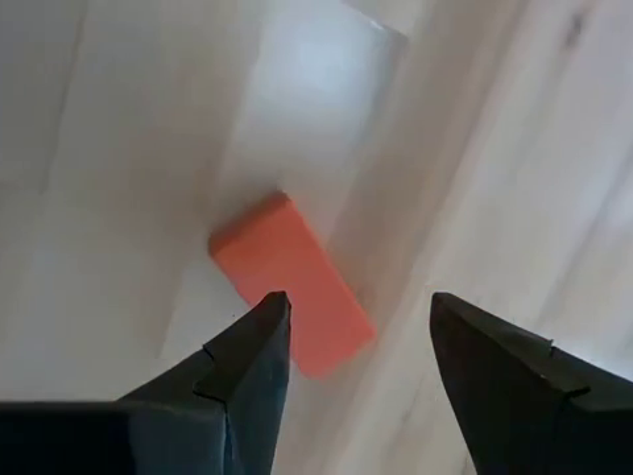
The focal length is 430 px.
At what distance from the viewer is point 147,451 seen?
0.125ft

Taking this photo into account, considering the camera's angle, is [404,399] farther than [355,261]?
Yes

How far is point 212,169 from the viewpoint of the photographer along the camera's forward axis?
13.2 cm

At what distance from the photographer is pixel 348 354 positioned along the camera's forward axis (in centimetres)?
15.5

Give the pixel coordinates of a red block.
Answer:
(297, 300)

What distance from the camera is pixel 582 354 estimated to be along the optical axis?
0.693 ft

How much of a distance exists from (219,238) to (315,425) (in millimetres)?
91

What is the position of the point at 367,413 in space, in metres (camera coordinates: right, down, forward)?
(0.022, 0.075, 0.182)

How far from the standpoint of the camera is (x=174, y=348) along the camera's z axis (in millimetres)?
147

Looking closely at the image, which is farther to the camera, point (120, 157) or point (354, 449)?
point (354, 449)

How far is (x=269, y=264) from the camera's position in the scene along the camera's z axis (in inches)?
5.46

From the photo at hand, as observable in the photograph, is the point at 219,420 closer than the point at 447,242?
Yes

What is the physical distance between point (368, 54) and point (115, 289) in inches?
4.23

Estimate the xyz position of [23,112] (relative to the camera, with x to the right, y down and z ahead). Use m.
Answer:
(-0.077, -0.033, 0.113)

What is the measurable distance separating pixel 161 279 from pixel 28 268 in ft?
0.12

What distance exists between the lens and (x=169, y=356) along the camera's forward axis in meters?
0.15

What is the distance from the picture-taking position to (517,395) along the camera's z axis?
0.07m

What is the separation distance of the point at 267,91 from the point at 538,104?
0.10 m
